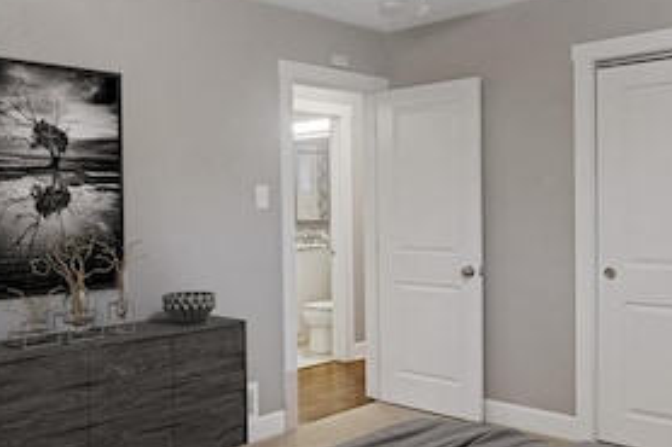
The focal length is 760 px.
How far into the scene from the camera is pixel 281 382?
4.35m

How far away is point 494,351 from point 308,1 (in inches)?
90.3

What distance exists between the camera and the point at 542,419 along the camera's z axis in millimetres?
4246

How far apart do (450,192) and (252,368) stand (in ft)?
5.15

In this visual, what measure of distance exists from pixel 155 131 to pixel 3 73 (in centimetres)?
77

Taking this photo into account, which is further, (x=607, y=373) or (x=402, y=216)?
(x=402, y=216)

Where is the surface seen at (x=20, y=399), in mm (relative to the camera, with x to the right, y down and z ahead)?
(-1172, 658, 2847)

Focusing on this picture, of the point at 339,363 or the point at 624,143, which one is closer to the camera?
the point at 624,143

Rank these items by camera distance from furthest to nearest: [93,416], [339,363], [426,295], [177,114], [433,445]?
[339,363] → [426,295] → [177,114] → [93,416] → [433,445]

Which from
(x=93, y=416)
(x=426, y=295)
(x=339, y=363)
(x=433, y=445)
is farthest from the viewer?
(x=339, y=363)

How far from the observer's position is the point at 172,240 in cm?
384

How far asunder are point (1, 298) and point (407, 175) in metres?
2.52

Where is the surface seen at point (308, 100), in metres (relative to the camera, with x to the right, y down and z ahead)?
(-0.21, -0.95, 5.86)

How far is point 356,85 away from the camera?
4764mm

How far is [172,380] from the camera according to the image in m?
3.33

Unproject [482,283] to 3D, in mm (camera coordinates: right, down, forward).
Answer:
(875, 361, 4476)

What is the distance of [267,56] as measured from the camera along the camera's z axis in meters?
4.27

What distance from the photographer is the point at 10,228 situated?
3.26 meters

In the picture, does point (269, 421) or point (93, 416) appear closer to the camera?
point (93, 416)

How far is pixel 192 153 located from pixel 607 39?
224cm

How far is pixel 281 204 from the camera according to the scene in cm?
433

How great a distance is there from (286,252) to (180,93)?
1.08 m

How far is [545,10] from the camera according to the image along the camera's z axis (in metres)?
4.15
